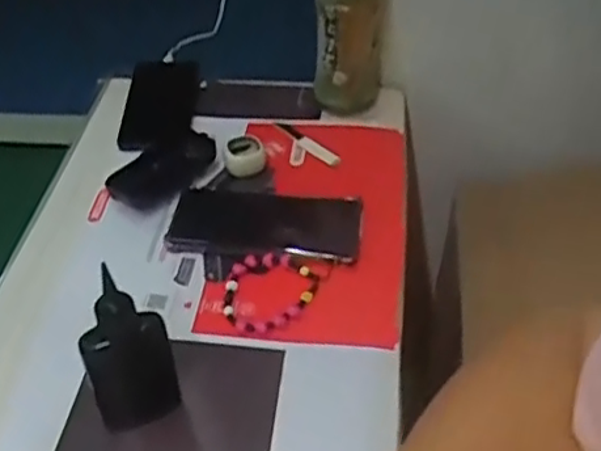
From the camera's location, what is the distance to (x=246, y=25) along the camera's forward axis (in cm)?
89.8

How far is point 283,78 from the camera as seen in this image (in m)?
0.858

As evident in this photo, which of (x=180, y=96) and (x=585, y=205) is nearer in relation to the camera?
(x=180, y=96)

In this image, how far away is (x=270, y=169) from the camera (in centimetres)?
70.2

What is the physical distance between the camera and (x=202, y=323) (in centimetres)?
58.7

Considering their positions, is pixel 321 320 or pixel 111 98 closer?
pixel 321 320

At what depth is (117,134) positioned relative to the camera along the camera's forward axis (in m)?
0.755

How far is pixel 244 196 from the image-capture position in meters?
0.684

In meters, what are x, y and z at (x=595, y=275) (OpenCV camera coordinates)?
(0.395, 0.068, 1.028)

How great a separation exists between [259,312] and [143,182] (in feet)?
0.601

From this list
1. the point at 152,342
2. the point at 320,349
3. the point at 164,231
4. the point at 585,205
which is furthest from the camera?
the point at 585,205

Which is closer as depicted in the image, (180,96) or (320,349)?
(320,349)

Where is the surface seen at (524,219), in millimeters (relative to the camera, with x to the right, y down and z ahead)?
(278, -7, 949)

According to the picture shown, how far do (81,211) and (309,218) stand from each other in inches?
8.26

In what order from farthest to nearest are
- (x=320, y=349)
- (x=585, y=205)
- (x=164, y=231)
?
1. (x=585, y=205)
2. (x=164, y=231)
3. (x=320, y=349)

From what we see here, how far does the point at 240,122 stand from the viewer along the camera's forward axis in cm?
76.9

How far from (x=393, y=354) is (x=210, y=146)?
10.80 inches

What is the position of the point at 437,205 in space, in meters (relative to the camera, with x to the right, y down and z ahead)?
(0.173, -0.026, 0.953)

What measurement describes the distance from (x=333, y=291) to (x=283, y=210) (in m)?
0.098

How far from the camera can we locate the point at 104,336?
1.524 feet

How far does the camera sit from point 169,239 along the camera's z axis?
644 millimetres

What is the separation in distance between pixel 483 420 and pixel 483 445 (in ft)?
0.036

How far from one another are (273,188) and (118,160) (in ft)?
0.505
